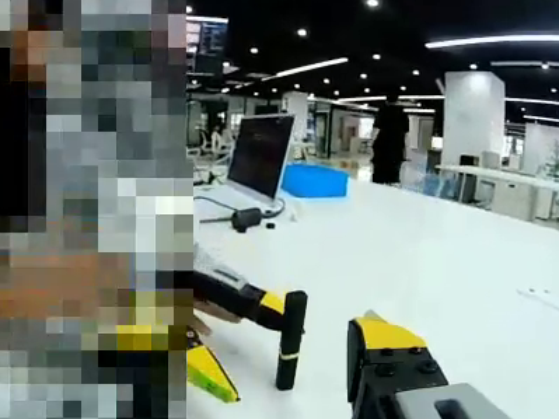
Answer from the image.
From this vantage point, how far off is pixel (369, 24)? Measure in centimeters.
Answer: 348.5 centimeters.
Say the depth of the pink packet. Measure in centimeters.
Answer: Can't see any pink packet.
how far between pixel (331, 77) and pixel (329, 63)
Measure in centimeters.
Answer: 28.6 centimeters.
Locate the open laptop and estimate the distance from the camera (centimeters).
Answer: (258, 157), 84.0 centimeters
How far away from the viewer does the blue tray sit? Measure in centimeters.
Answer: 100.5 centimeters.
